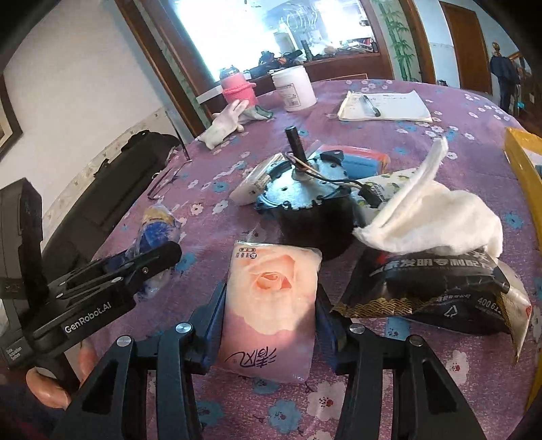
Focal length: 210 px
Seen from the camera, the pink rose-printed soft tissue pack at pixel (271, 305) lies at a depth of 3.9 in.
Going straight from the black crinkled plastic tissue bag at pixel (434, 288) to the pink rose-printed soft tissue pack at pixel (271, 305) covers 3.1 in.
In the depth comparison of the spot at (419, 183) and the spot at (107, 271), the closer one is the spot at (419, 183).
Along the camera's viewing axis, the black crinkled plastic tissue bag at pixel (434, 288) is 2.7 in out.
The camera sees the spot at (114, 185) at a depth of 39.7 in.
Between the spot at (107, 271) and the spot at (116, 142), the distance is 60.7 in.
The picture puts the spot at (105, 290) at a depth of 3.2 in.
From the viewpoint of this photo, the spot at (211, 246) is 8.2 in away.
